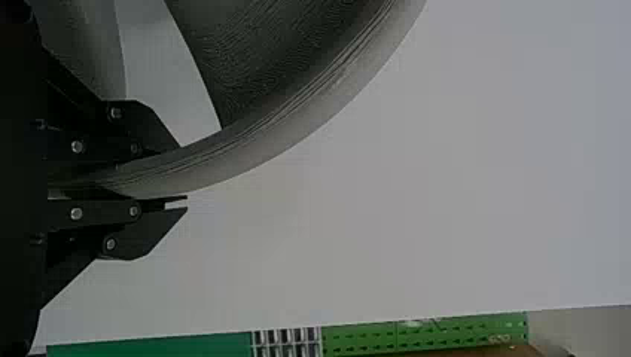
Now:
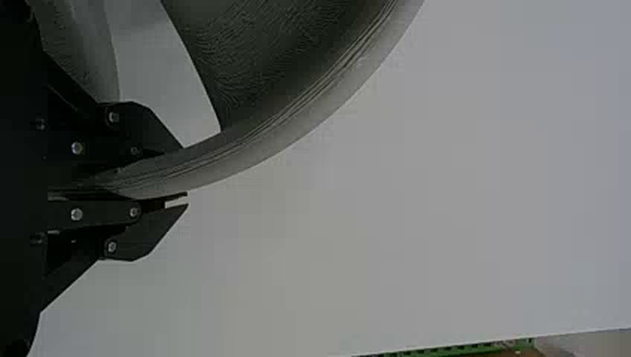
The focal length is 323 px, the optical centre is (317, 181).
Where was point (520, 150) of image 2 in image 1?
[510, 153]
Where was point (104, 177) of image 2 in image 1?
on the gripper
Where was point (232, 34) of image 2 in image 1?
moved
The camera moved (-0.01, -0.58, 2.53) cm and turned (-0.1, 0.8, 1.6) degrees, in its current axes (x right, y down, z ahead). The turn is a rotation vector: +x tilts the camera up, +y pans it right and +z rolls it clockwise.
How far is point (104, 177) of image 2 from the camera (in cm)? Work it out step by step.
Same point in image 1: it moves with the camera, so can't triangulate
Depth by eye ≈ 10.8 cm
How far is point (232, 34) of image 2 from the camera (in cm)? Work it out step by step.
Same point in image 1: it moved, so can't triangulate
Depth by eye ≈ 12.0 cm
